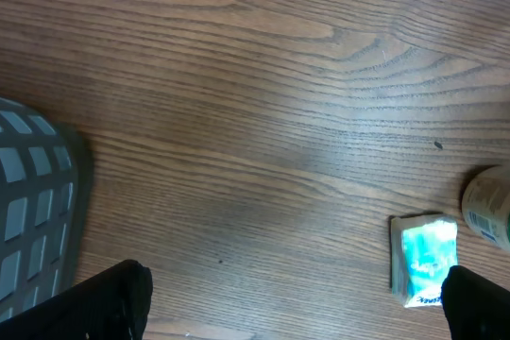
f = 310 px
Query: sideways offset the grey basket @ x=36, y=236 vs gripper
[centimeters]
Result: 15.9 centimetres to the left
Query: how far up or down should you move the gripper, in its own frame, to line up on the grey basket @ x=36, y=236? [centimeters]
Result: 4.7 centimetres down
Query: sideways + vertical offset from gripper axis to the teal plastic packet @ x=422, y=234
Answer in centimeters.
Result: 10.4 centimetres to the right, 8.4 centimetres down
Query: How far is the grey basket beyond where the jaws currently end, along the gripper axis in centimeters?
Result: approx. 7.9 centimetres
